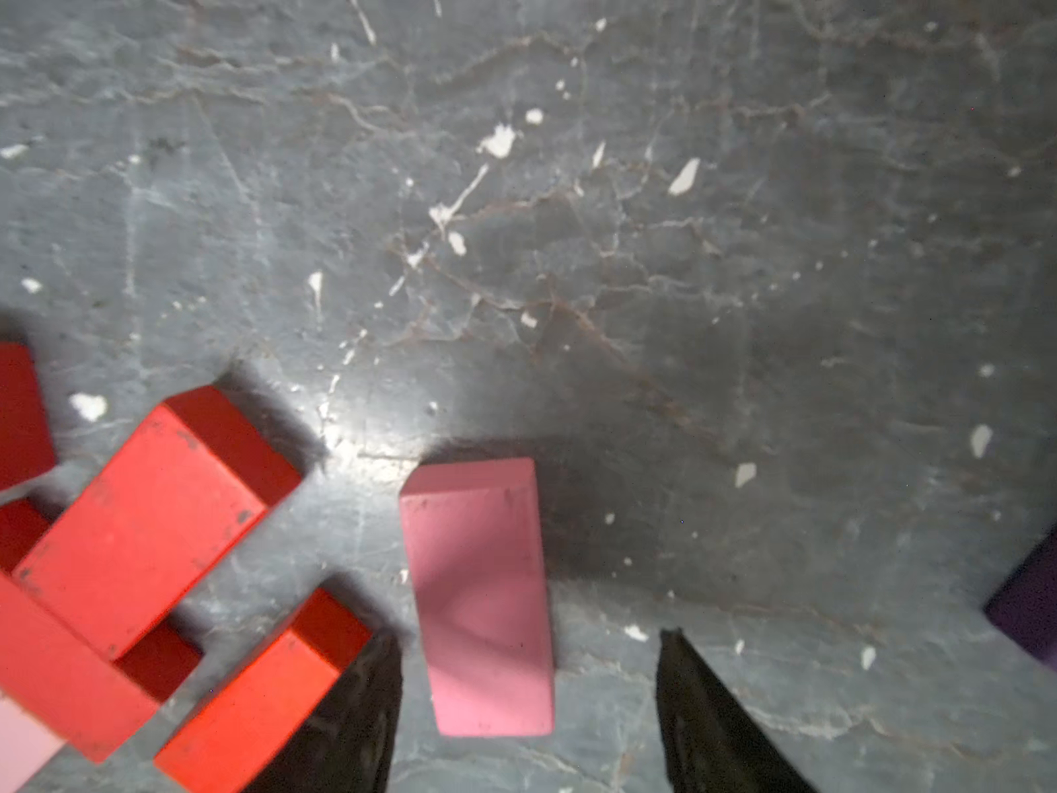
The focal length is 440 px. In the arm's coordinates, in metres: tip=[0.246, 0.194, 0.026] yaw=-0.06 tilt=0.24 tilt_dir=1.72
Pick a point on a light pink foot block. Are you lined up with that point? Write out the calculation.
Light pink foot block: pixel (467, 505)
Where the gripper would land: (538, 635)
Gap right in the image ≈ -0.015 m
Gap up in the image ≈ 0.029 m
Image right, in the arm's axes = (cos(yaw), sin(yaw)) = (cos(-0.06), sin(-0.06)) = (0.998, -0.060)
Image up, in the arm's axes = (-sin(yaw), cos(yaw)) = (0.060, 0.998)
Move = gap right × image right + gap up × image up = -0.015 × (0.998, -0.060) + 0.029 × (0.060, 0.998) = (-0.013, 0.030) m
Goal = tip + move = (0.246, 0.194) + (-0.013, 0.030) = (0.233, 0.224) m
Distance to move = √((-0.013)² + 0.030²) = 0.033 m
Lined up (within 0.02 m)? 0.033 ≥ 0.02, so no
